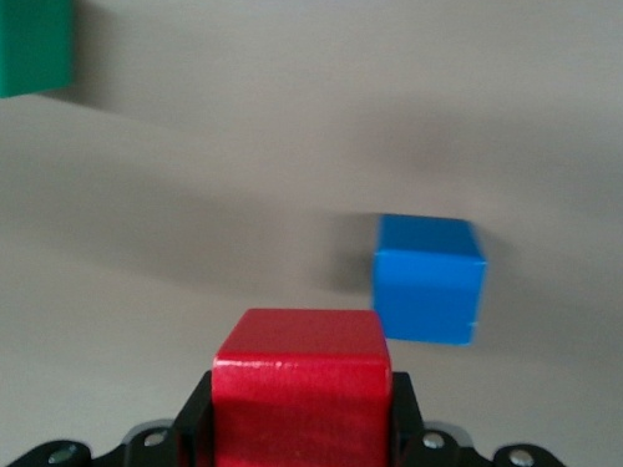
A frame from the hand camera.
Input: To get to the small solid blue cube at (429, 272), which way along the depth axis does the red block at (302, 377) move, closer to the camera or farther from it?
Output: farther
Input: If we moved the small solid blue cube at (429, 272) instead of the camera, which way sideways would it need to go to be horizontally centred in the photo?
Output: left
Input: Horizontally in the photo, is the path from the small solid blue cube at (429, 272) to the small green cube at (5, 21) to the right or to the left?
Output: left
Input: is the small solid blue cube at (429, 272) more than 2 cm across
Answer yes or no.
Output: Yes
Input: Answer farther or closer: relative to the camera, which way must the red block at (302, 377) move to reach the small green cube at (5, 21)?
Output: farther
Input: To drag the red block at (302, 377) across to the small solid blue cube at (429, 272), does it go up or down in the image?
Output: up
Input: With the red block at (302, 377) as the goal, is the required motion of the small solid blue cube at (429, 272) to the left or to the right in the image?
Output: left
